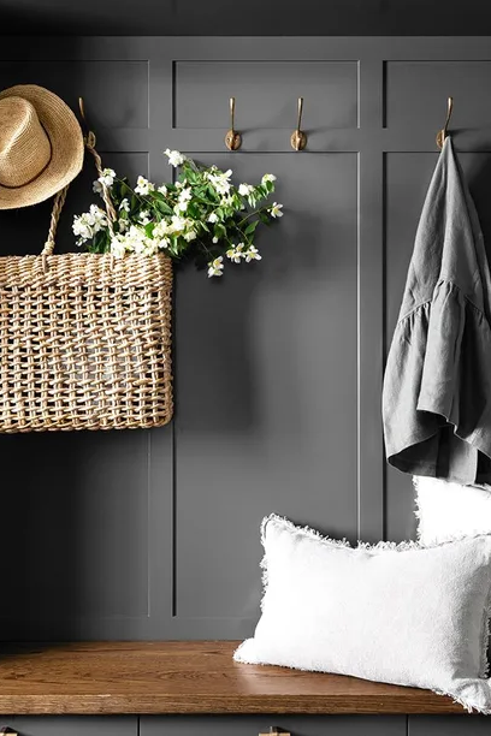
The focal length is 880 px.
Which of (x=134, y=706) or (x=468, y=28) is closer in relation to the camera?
(x=134, y=706)

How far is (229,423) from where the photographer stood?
2220 mm

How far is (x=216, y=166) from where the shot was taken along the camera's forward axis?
2213 millimetres

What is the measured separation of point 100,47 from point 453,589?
61.0 inches

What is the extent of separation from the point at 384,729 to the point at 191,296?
110cm

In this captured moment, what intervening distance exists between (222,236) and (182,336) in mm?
270

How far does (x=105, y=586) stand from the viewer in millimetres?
2218

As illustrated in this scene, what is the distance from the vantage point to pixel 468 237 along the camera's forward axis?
6.80 ft

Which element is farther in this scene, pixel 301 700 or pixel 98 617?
pixel 98 617

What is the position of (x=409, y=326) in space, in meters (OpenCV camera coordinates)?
(0.39, -0.10, 2.08)

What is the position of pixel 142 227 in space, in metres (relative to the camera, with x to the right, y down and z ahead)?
(-0.25, -0.33, 2.11)

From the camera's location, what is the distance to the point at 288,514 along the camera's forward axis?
2.22 meters

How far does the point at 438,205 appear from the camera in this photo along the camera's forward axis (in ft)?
6.94

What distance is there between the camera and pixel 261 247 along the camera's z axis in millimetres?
2227

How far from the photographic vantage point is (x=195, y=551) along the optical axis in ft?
7.26

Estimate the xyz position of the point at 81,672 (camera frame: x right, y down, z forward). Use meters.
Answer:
(-0.37, 0.68, 1.96)

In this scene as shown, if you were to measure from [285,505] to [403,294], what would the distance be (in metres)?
0.60

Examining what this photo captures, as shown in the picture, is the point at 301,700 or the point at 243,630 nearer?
the point at 301,700

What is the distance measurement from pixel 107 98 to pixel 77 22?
190mm

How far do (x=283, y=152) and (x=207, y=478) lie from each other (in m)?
0.84

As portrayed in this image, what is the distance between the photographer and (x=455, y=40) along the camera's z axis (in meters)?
2.23
